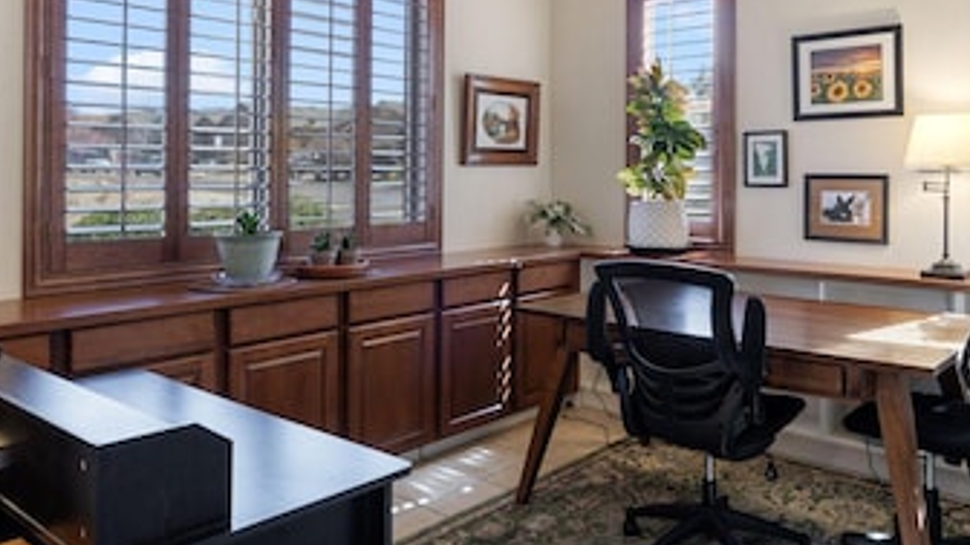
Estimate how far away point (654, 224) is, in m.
4.06
